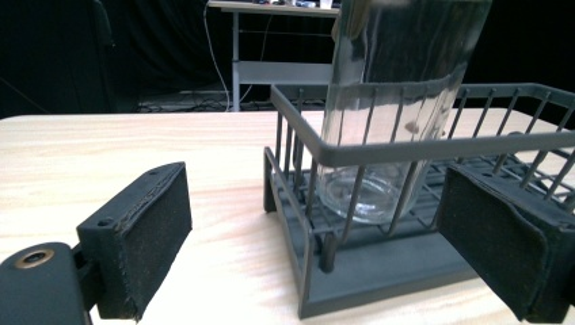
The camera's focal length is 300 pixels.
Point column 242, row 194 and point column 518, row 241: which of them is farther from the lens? point column 242, row 194
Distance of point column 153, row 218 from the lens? 74mm
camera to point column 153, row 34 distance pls 1888mm
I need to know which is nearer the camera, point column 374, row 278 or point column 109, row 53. point column 374, row 278
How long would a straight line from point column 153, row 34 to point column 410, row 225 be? 2124mm
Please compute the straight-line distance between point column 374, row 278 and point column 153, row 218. 138mm
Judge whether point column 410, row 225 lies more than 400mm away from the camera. no
